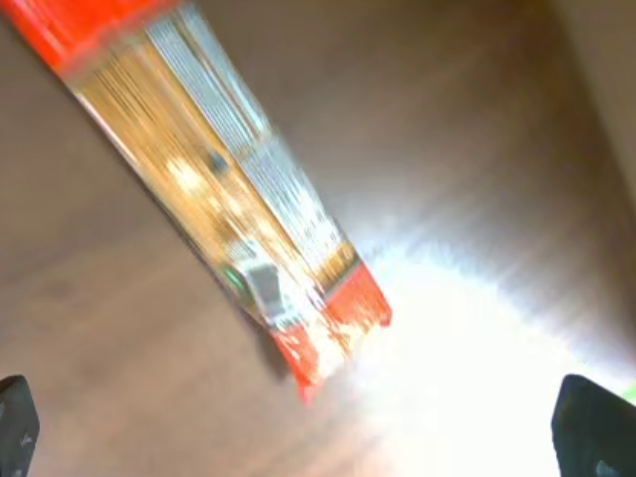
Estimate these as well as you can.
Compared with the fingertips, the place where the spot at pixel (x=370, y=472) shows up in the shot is lower.
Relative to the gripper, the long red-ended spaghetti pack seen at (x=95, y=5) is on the left.
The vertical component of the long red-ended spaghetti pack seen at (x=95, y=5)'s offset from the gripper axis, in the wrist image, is 3 inches up.
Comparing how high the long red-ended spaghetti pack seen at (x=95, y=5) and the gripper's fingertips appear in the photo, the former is higher.
